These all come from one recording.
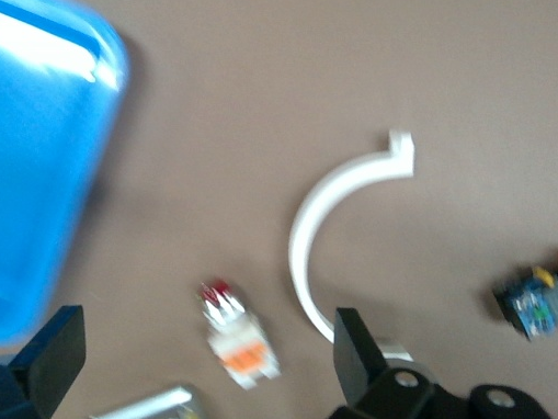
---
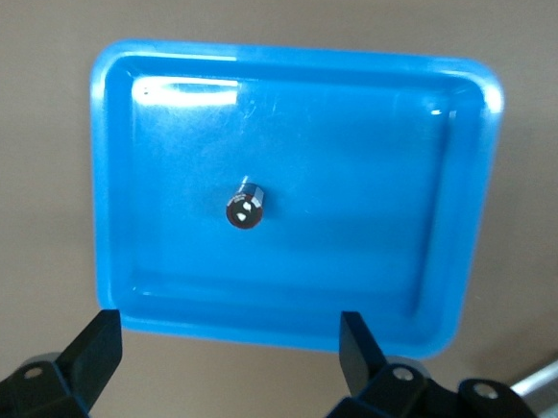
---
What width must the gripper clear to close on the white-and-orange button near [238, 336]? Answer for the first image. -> 0.041 metres
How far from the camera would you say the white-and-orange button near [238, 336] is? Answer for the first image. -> 0.321 metres
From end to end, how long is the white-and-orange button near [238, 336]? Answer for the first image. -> 0.082 metres
